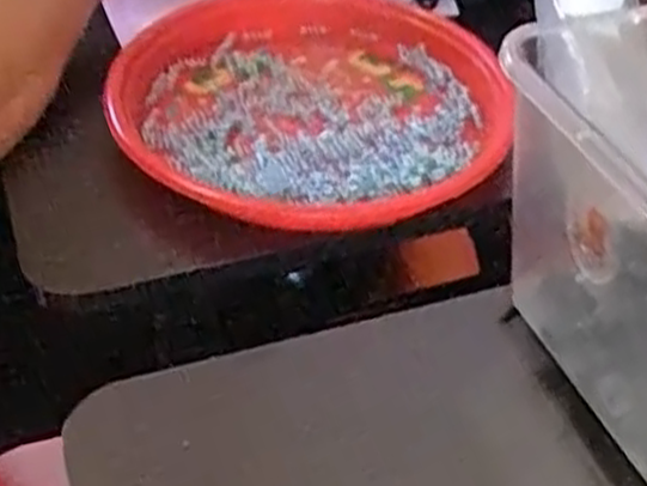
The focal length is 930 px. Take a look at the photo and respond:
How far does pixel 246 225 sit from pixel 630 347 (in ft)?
0.670

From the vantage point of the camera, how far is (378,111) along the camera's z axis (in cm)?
59.2

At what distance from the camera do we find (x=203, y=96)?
2.036 ft

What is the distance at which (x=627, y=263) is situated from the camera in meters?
0.457

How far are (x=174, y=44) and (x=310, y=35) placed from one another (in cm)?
10.7

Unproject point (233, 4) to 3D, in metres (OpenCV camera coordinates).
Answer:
(-0.067, -0.179, 0.701)

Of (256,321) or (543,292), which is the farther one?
(256,321)

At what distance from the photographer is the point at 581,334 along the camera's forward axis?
0.439m

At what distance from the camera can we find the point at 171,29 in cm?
63.3

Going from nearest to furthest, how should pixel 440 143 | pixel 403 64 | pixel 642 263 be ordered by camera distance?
pixel 642 263, pixel 440 143, pixel 403 64

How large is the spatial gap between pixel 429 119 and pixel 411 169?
0.188 ft

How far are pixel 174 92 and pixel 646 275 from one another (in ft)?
1.079

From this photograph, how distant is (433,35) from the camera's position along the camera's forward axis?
2.158 ft

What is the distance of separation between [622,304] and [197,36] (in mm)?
377

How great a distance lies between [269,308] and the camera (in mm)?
542

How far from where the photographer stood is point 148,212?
487 millimetres

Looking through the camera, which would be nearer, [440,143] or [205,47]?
[440,143]

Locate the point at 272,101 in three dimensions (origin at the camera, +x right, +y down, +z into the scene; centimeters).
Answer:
(-3.4, -9.3, 61.0)

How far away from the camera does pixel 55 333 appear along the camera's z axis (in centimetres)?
65.5

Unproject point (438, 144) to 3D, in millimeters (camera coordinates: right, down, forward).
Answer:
(70, -60, 568)

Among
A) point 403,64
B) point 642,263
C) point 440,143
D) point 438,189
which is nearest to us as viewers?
point 642,263

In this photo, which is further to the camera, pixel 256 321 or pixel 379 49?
pixel 379 49

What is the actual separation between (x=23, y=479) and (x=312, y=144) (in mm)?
583
